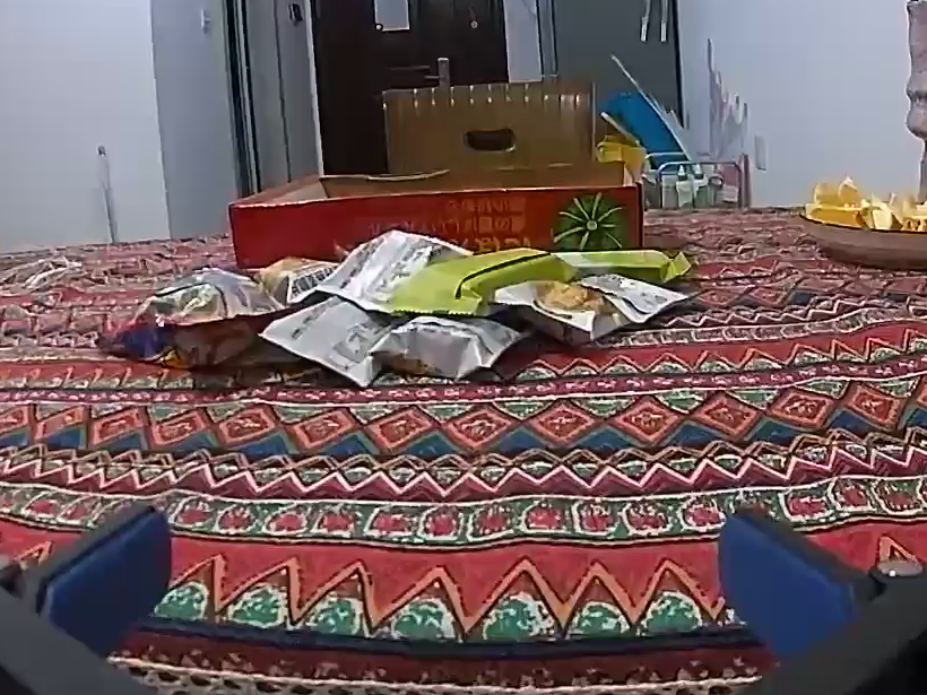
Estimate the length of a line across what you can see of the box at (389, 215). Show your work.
True size ≈ 31.6 cm
Opposite edges: (231, 224), (641, 203)
Apparent size = √((641 − 231)² + (224 − 203)²) = 411 px
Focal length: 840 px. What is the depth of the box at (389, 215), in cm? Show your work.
Distance = focal length × true size / apparent size = 840 × 31.6 / 411 = 64.6 cm
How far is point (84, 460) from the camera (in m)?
0.346
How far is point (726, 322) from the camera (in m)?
0.485
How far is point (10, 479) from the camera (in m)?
0.326
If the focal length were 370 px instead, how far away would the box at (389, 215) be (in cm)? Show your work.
Distance = focal length × true size / apparent size = 370 × 31.6 / 411 = 28.4 cm
